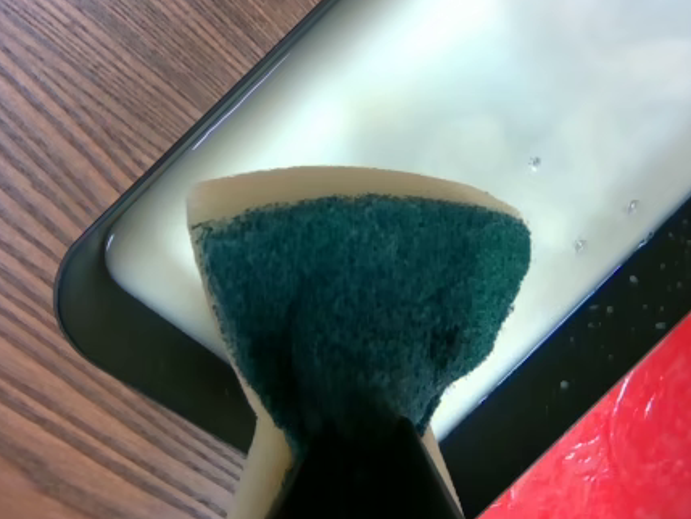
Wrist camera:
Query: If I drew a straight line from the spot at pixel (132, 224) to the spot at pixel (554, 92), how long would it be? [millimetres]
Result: Approximately 159 millimetres.
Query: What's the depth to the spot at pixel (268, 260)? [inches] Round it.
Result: Approximately 3 inches.
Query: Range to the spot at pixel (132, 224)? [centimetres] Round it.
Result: Approximately 17 centimetres.
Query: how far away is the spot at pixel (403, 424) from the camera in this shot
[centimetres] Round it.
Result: Approximately 9 centimetres.
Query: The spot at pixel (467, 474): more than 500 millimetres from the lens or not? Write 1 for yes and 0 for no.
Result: 0
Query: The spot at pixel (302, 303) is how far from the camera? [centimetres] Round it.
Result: Approximately 8 centimetres.
